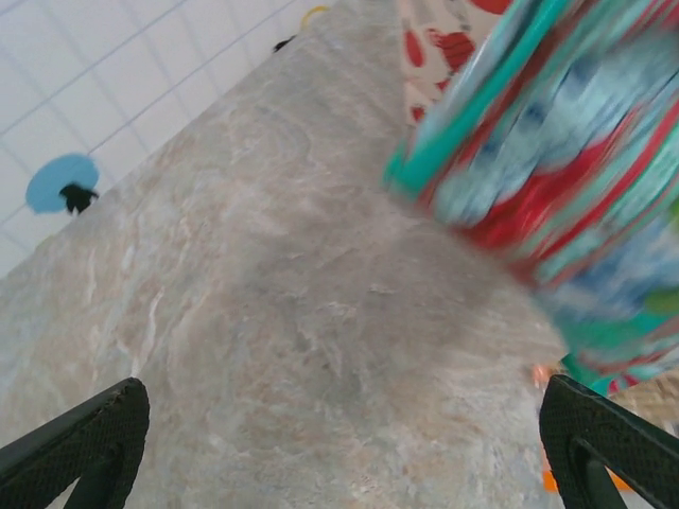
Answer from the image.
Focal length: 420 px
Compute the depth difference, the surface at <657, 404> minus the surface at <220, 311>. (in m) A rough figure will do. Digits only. -0.13
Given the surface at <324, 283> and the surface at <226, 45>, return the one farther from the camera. surface at <226, 45>
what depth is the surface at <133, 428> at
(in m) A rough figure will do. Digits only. 0.09
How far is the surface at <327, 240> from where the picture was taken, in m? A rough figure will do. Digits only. 0.40
